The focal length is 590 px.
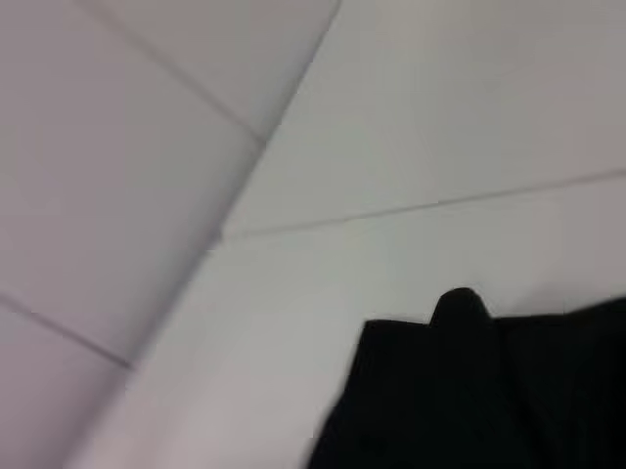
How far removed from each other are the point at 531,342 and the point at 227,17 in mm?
756

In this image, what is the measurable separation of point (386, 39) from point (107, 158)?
1.341ft

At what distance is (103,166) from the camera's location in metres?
0.810

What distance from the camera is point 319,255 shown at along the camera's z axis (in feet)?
2.016

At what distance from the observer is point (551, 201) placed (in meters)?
0.410

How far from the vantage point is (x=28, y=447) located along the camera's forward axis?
747 millimetres

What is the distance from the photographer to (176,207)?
86.7cm

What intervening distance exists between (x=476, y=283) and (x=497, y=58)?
246 mm

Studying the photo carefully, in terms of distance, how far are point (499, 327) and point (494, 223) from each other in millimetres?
99

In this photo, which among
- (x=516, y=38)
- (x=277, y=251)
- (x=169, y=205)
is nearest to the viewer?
(x=516, y=38)

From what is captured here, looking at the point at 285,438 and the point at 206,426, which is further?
the point at 206,426

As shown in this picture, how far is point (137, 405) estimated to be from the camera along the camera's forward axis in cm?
76.2

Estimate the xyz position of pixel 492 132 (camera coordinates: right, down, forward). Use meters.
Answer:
(0.146, -0.087, 0.501)

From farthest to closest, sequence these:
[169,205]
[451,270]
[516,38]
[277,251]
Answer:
[169,205] → [277,251] → [516,38] → [451,270]

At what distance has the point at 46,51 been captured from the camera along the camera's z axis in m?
0.776

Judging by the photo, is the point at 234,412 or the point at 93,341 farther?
the point at 93,341

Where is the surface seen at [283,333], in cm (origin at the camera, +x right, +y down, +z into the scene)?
(-3.6, 9.8, 59.1)

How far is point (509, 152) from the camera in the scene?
1.545ft

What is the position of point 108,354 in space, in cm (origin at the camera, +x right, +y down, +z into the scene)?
(-28.5, 16.1, 80.9)

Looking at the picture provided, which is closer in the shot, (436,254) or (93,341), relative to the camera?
(436,254)

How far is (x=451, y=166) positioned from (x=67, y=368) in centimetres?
56.3

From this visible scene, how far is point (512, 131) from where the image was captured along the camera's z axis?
0.482 meters

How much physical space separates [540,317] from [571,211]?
81mm
